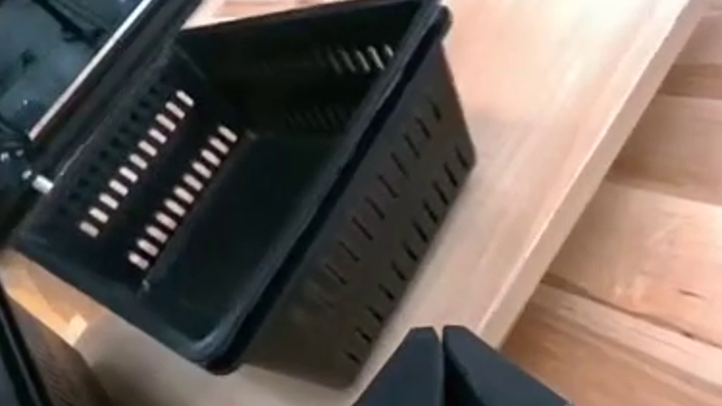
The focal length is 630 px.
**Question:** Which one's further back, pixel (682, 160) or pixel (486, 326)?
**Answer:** Pixel (682, 160).

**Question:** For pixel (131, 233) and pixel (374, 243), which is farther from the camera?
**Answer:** Pixel (131, 233).

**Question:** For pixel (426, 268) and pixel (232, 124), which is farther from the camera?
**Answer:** Pixel (232, 124).

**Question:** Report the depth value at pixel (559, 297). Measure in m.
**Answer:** 0.216m.

